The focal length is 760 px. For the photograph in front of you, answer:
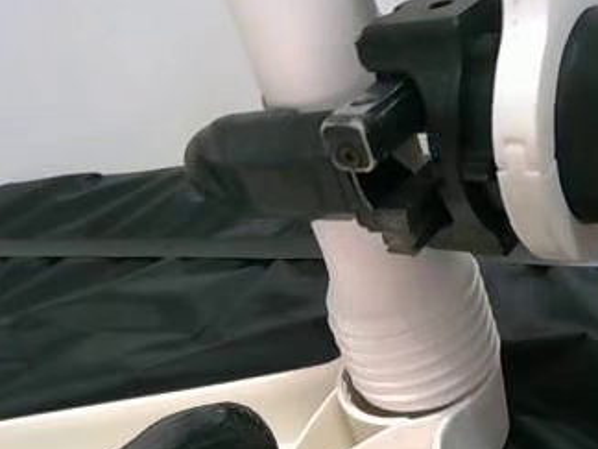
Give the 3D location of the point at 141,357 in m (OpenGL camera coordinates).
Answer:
(-0.070, -0.060, -0.345)

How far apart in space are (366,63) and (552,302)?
17.3 centimetres

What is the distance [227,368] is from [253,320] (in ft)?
0.112

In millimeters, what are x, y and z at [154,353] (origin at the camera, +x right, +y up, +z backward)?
(-64, -58, -345)

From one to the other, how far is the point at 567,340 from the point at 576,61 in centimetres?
16.1

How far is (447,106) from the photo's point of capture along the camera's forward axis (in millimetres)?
158

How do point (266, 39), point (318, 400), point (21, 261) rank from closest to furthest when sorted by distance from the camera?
point (266, 39) < point (318, 400) < point (21, 261)

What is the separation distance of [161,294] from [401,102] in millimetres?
254

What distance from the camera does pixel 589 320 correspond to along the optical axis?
11.34 inches

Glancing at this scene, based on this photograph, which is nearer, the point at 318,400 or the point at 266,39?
the point at 266,39

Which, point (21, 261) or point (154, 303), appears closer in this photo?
point (154, 303)

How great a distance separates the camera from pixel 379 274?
0.712 ft

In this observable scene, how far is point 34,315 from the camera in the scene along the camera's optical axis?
417 millimetres

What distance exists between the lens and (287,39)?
0.195m

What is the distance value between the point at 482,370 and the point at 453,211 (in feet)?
0.264

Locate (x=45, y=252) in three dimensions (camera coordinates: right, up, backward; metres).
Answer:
(-0.153, -0.019, -0.489)

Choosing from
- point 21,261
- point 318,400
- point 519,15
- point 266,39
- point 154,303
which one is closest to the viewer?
point 519,15

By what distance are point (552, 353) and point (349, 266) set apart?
0.336 ft

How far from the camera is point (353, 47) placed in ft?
0.634

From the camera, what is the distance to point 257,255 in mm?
400

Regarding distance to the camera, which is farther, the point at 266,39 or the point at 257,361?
the point at 257,361

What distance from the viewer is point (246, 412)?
9.7 cm

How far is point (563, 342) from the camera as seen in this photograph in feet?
0.899
